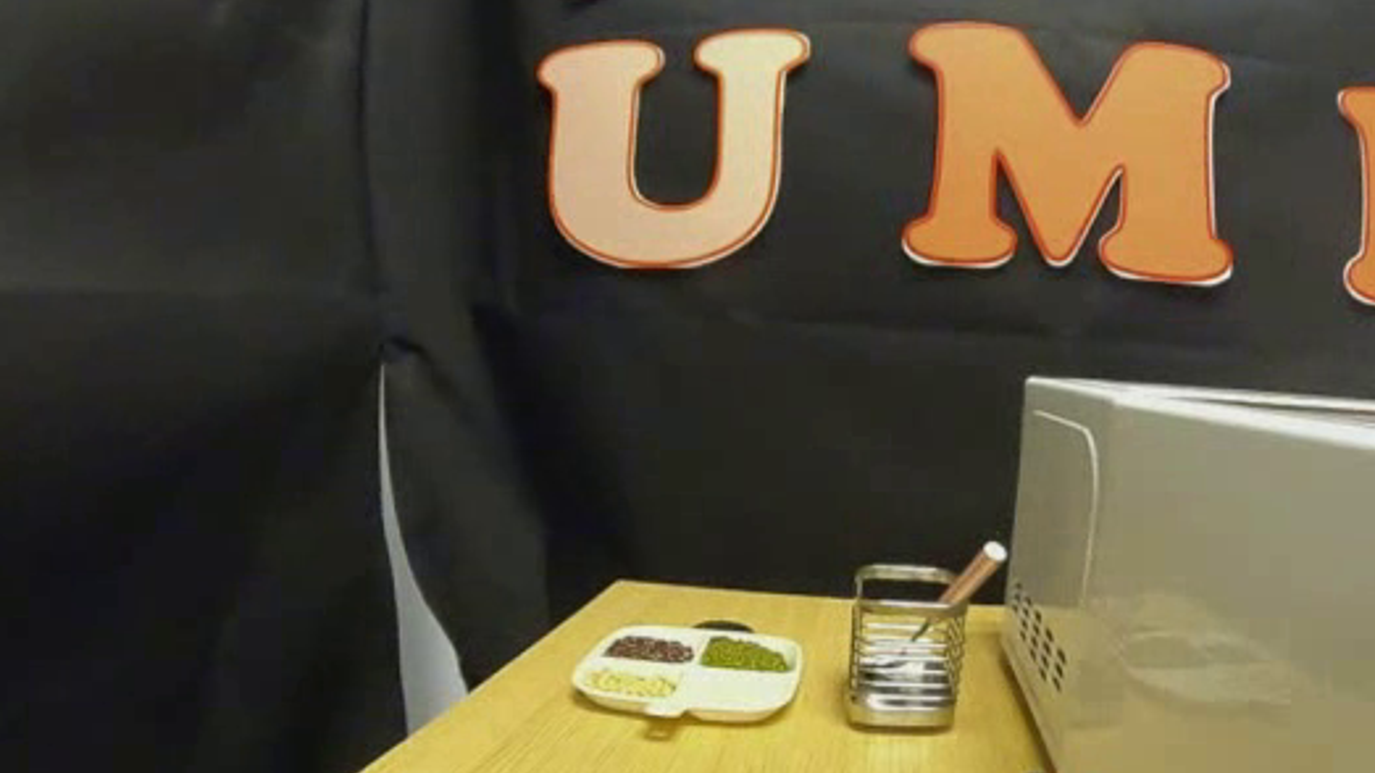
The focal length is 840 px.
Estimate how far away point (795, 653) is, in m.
0.649
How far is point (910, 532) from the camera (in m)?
0.911
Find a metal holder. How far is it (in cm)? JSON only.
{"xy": [908, 629], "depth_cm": 56.6}
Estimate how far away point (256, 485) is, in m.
0.746
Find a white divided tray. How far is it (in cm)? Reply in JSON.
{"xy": [734, 695], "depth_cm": 55.3}
